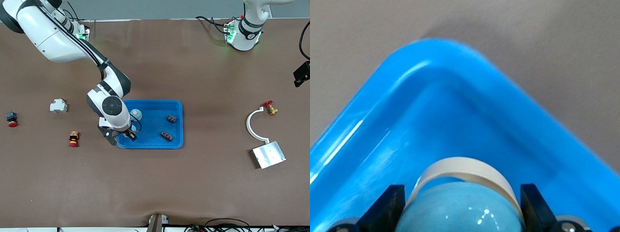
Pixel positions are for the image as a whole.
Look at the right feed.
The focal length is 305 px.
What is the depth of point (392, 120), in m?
0.180
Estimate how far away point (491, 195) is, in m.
0.130
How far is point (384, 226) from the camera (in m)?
0.130
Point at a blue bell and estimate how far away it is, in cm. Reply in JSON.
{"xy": [461, 224], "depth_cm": 11.9}
